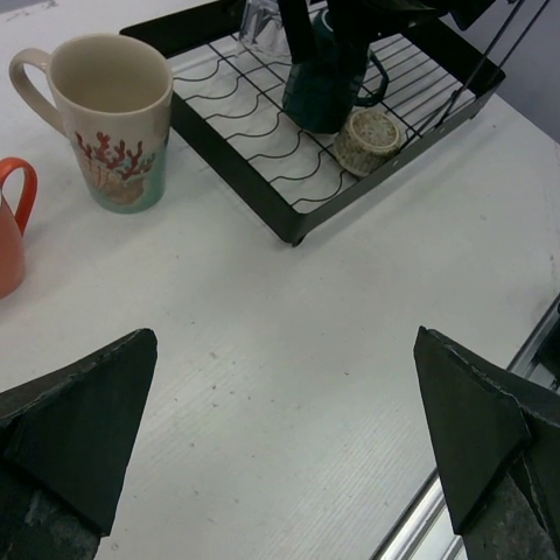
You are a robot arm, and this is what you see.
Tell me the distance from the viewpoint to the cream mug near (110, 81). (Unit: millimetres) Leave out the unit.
393
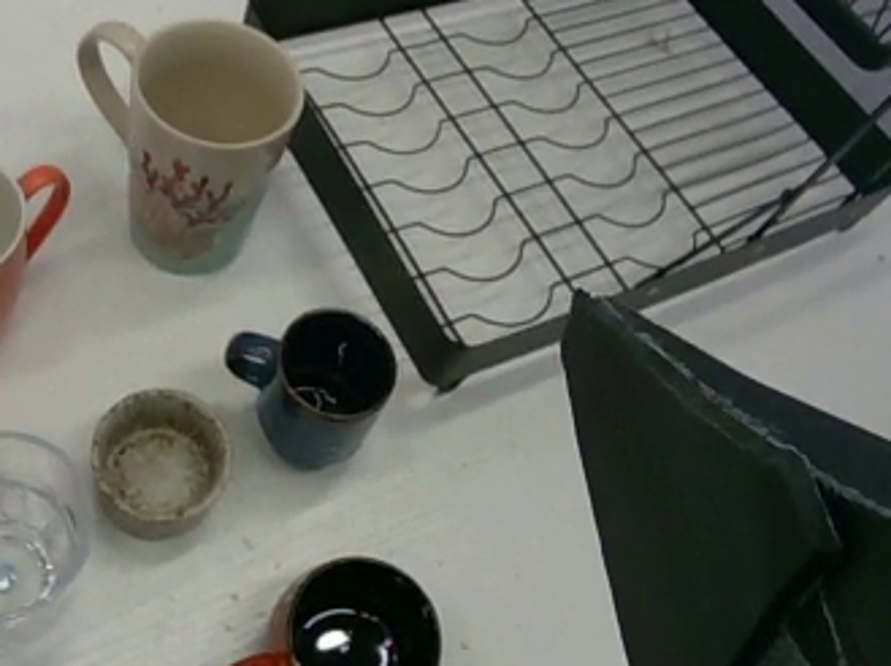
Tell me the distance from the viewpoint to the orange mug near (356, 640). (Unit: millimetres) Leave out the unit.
517
